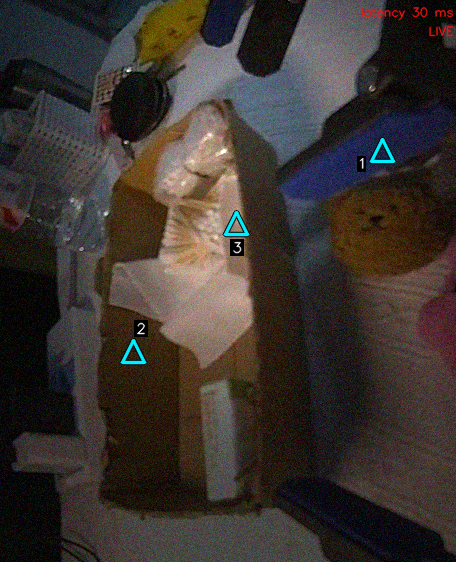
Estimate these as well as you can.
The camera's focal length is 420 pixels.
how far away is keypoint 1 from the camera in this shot 3.5 inches
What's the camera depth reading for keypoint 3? 9.3 inches
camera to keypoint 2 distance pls 11.3 inches
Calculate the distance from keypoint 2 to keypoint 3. 4.7 inches
